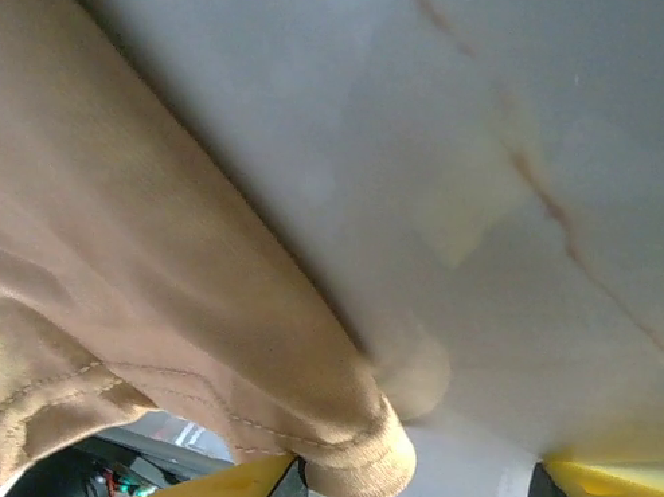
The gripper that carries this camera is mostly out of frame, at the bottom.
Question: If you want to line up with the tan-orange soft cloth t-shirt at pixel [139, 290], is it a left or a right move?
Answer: To line up with the tan-orange soft cloth t-shirt at pixel [139, 290], the gripper must shift left.

